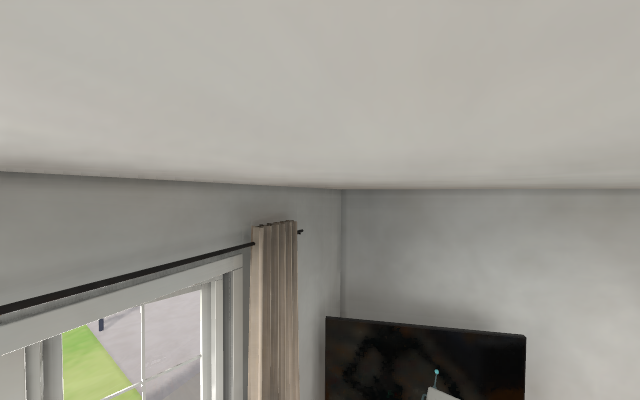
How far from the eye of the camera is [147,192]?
0.757 m

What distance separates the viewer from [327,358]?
5.473 feet

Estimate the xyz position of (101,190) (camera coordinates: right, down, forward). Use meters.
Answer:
(-0.604, -0.026, 0.653)

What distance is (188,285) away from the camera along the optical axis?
34.18 inches

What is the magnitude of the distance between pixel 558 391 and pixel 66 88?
263.4 centimetres

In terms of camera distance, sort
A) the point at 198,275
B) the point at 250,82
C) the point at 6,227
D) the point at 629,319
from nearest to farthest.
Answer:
the point at 250,82, the point at 6,227, the point at 198,275, the point at 629,319

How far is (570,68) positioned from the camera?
8.0cm

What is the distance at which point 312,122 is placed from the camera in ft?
0.470

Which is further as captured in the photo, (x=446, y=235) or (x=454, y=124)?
(x=446, y=235)

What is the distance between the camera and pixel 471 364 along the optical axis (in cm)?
151.1

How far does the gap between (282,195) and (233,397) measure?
1.000 metres

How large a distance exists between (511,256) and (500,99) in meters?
2.088

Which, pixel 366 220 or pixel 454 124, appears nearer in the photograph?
pixel 454 124

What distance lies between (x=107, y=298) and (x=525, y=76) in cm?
93.1

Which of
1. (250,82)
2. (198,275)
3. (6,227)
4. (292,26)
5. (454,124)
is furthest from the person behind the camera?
(198,275)

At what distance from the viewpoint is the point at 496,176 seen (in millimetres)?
553

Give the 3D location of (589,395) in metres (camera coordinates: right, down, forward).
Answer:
(1.738, 1.261, 1.523)

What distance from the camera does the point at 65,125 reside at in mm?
153

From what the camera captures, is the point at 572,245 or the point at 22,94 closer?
the point at 22,94

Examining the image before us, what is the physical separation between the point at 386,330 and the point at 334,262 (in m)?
0.708

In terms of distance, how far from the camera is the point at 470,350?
4.953 ft

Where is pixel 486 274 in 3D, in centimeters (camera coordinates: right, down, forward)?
(123.9, 55.4, 175.7)

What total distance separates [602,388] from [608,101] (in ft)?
8.173
